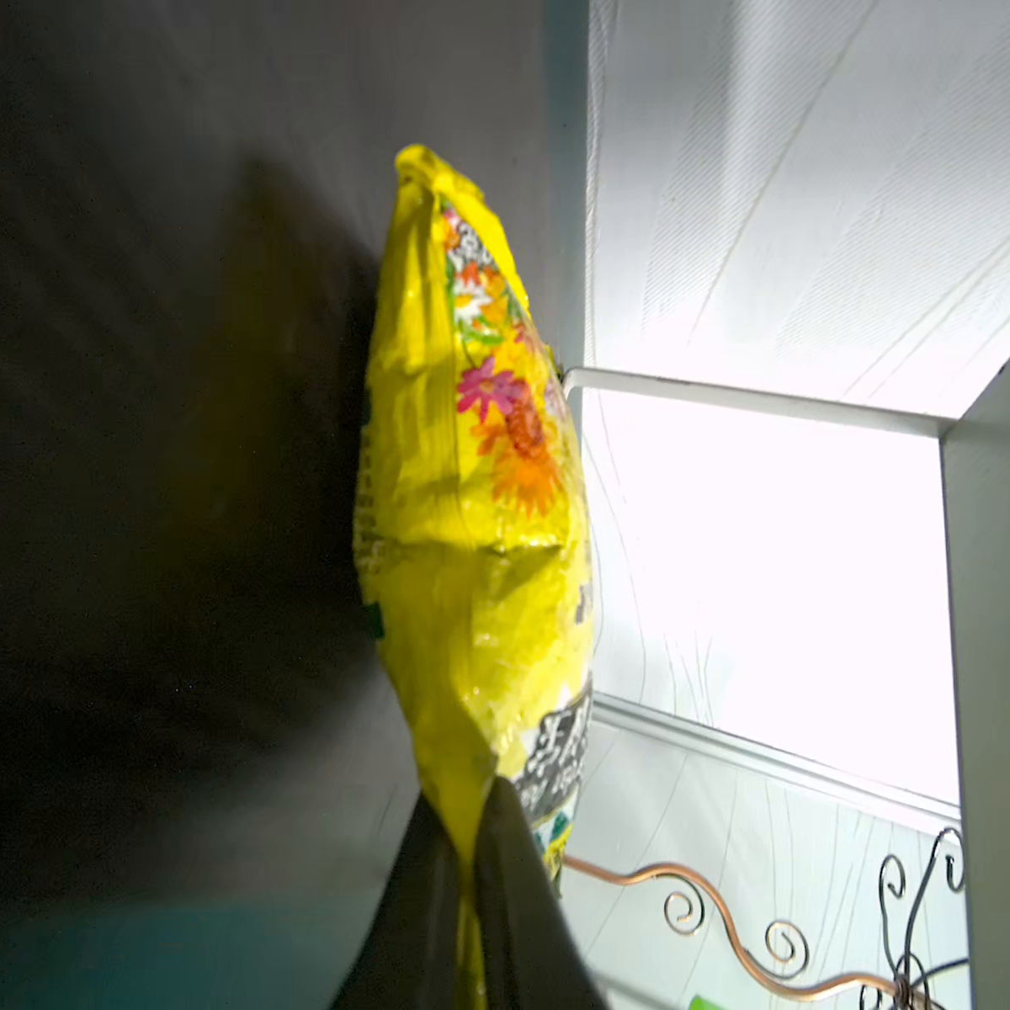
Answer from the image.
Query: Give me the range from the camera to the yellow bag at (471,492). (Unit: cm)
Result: 8.0 cm.
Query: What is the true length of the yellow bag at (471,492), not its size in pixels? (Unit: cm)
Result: 8.9 cm.
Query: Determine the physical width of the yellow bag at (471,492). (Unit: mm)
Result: 36 mm.
